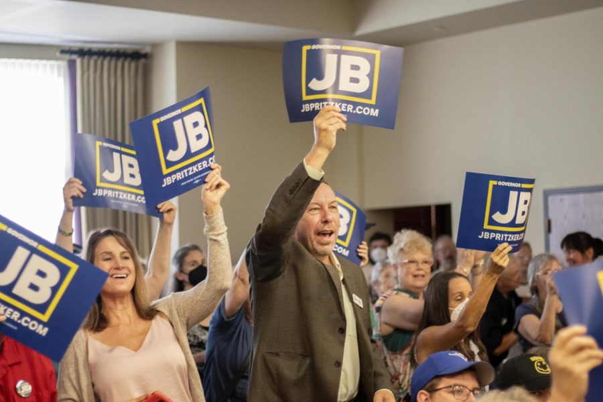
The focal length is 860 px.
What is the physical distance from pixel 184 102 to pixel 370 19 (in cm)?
513

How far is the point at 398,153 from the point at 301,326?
6250 mm

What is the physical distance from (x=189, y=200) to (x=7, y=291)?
18.9 ft

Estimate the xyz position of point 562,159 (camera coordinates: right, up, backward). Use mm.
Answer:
(2298, 369, -7574)

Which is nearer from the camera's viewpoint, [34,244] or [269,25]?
[34,244]

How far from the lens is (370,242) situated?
8.76 metres

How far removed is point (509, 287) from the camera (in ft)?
19.7

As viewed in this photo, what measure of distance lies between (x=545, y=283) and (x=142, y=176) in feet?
8.90

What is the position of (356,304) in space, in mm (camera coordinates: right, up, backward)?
(185, -351, -2914)

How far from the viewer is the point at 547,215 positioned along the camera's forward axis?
766 centimetres

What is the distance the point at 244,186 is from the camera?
8648mm

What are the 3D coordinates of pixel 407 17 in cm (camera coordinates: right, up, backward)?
(96, 168, -786)

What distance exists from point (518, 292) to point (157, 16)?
13.3 ft

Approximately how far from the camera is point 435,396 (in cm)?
264

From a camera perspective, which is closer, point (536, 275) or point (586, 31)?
point (536, 275)

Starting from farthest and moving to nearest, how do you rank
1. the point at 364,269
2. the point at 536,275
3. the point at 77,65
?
the point at 77,65
the point at 364,269
the point at 536,275

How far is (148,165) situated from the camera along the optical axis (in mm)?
3260

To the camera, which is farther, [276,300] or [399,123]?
[399,123]

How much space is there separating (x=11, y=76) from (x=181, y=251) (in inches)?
149

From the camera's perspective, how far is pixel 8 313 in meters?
2.51

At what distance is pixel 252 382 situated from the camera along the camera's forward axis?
276 cm

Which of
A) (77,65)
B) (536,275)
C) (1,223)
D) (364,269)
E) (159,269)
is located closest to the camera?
(1,223)

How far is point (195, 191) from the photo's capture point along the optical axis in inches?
326
